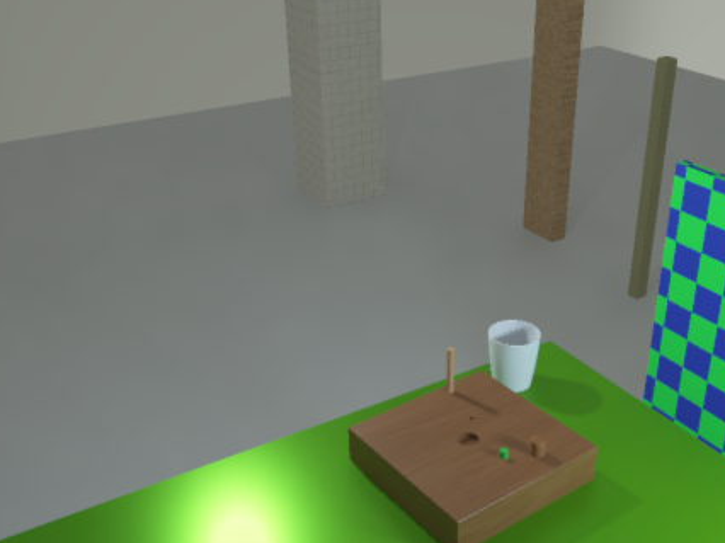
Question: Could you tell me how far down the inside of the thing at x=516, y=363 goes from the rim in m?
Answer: 0.073

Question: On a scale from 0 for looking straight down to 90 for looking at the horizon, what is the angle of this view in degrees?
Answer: 64

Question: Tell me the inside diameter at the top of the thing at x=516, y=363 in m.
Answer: 0.067

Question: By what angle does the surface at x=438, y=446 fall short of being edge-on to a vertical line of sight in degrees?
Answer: 90

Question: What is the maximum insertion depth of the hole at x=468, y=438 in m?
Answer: 0.008

